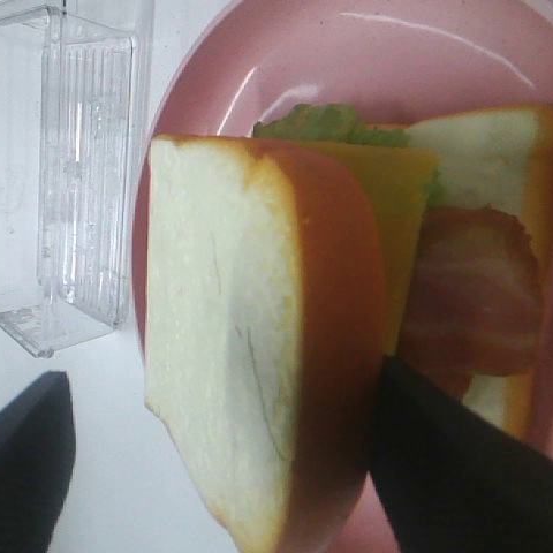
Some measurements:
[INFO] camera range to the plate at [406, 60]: 7.5 inches
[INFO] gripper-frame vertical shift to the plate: 2.5 inches up
